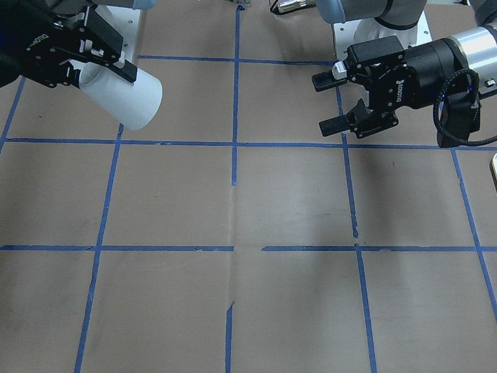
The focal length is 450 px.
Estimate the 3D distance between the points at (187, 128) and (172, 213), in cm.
20.8
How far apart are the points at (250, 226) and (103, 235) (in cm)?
27.8
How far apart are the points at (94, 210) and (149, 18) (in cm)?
55.0
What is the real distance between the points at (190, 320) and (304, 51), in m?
0.68
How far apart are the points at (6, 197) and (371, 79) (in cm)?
74.6
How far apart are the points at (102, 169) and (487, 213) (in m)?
0.79
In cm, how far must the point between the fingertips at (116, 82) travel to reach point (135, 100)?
3.8
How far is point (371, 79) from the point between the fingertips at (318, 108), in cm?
7.7
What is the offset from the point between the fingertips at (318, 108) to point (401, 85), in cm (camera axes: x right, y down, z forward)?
9.9, -2.5, -1.6
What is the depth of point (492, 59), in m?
0.52
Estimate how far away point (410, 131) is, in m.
1.01
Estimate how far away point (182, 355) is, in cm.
75.1
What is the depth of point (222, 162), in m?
0.94
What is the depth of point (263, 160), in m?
0.95
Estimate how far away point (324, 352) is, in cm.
76.8
